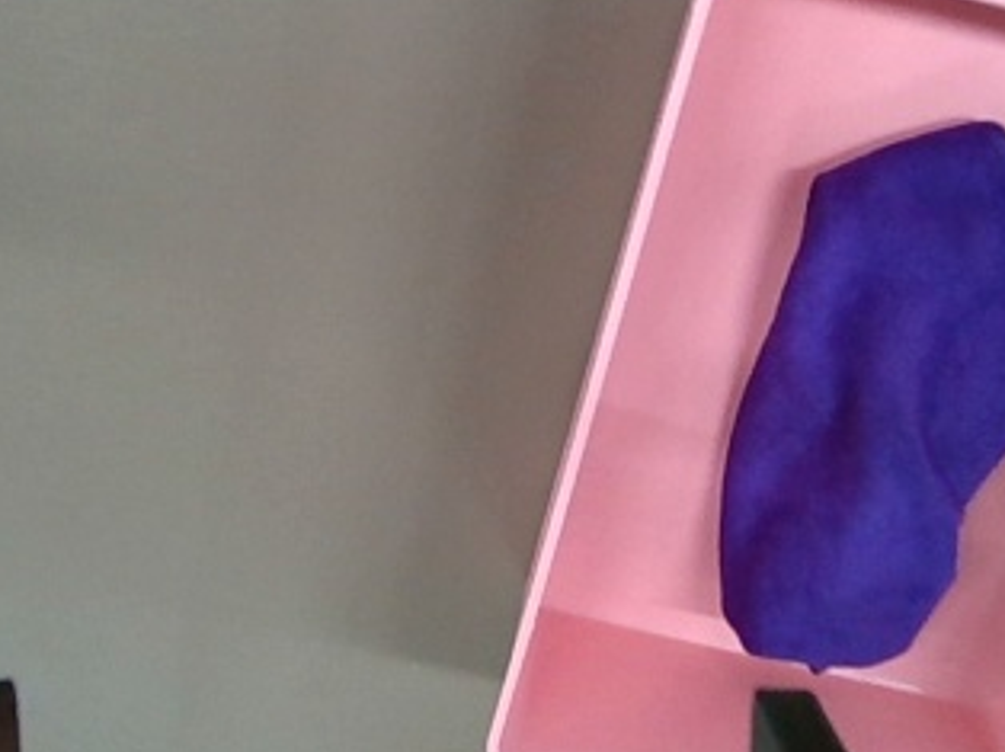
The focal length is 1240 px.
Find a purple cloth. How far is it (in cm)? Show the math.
Position in the image: (932, 315)
Edge pixels: (815, 665), (992, 127)
Apparent size = √((992 - 815)² + (665 - 127)²) = 566 px
Actual size ≈ 23.0 cm
Depth = focal length × actual size / apparent size = 1240 × 23.0 / 566 = 50.4 cm
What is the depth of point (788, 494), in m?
0.50
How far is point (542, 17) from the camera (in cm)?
46.8
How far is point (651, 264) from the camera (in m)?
0.50
